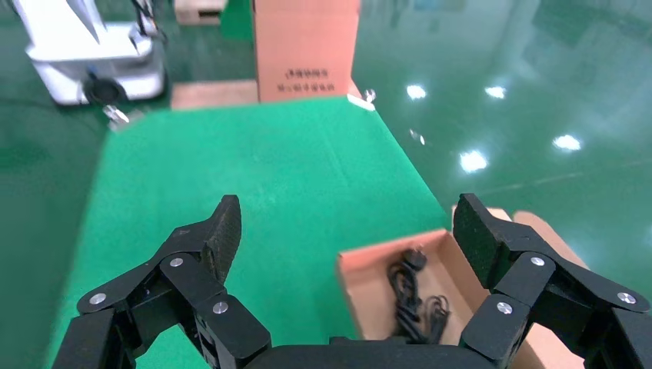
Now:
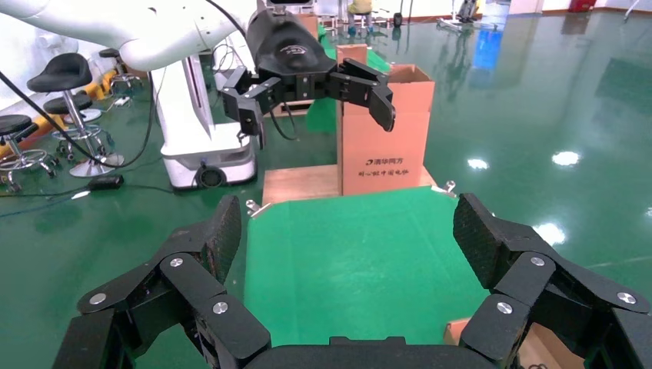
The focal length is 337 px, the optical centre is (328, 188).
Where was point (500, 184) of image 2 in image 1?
[432, 107]
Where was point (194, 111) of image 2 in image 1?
[68, 2]
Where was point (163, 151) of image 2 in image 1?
[31, 54]
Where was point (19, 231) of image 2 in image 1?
out of view
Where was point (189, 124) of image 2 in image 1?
[65, 20]
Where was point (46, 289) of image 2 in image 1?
out of view
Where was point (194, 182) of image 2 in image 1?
[82, 97]
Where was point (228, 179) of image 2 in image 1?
[129, 95]
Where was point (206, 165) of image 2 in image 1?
[96, 76]
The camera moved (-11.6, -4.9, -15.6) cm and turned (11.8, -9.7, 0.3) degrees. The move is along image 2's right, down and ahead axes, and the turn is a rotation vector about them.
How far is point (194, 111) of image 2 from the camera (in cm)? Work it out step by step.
Same point in image 1: (68, 2)
Lens distortion: small
Corrected for the turn = (68, 2) rotated by (-11.8, 9.7, -0.3) degrees = (164, 99)
Disparity in x = 164 - 194 = -30 px
Pixels from centre = 164 - 328 = -164 px
Depth = (focal length * move right - pixels from centre * move ahead) / disparity = (337 * (-11.6) - (-164) * (-15.6)) / (-30) = (-3909.2 - 2558.4) / (-30) = -6467.6 / (-30) = 215.6 cm
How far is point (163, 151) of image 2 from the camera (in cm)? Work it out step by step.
Same point in image 1: (31, 54)
Lens distortion: small
Corrected for the turn = (31, 54) rotated by (-11.8, 9.7, -0.3) degrees = (131, 141)
Disparity in x = 131 - 163 = -32 px
Pixels from centre = 131 - 328 = -197 px
Depth = (focal length * move right - pixels from centre * move ahead) / disparity = (337 * (-11.6) - (-197) * (-15.6)) / (-32) = (-3909.2 - 3073.2) / (-32) = -6982.4 / (-32) = 218.2 cm
